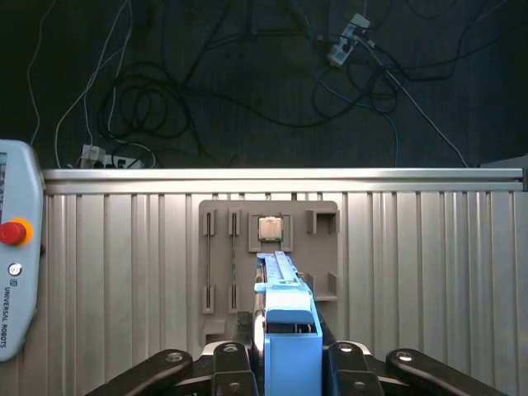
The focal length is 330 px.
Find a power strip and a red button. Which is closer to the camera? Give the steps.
Power strip: pixel (338, 55), depth ≈ 132.0 cm
Red button: pixel (11, 231), depth ≈ 41.6 cm
Compare the depths: 41.6 < 132.0
Answer: red button
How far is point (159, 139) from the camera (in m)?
1.273
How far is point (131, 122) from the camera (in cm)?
126.8
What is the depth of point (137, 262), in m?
0.479
